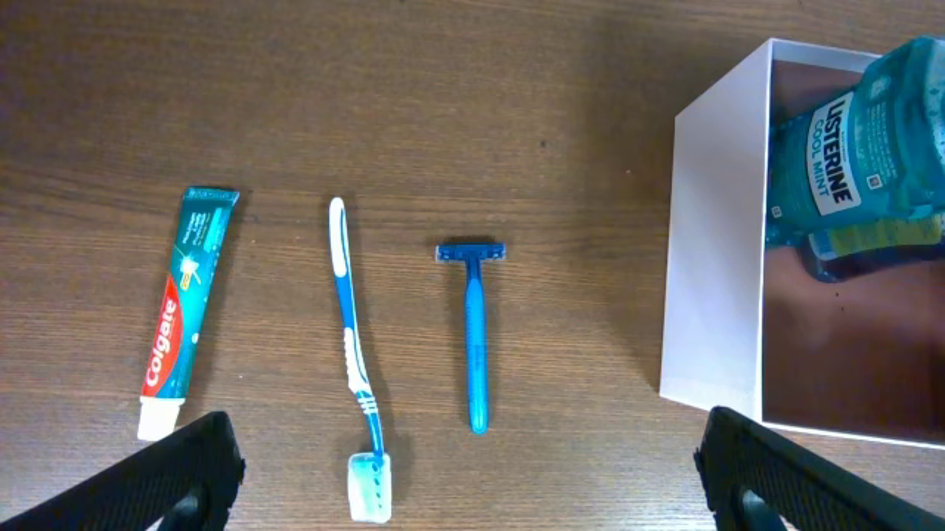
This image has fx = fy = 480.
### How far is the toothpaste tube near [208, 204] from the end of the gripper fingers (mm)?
255

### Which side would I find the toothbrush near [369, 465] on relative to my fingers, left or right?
left

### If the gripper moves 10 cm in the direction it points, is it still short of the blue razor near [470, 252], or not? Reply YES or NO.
YES

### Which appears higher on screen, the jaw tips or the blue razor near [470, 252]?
the blue razor near [470, 252]

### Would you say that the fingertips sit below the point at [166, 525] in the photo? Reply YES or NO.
NO

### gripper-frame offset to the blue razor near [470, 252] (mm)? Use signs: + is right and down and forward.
[-2, 50, 197]

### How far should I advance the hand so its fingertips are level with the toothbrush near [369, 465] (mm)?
124

